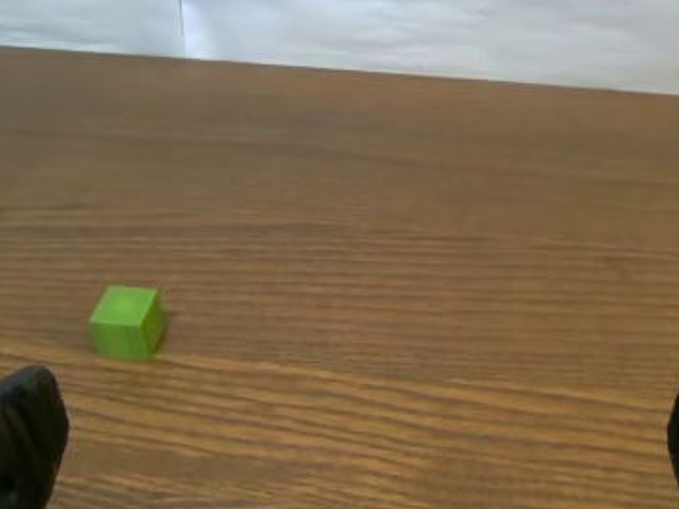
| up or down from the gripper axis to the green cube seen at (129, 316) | down |
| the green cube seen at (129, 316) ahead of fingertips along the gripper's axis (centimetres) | 18 |
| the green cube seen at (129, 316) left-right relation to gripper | left |
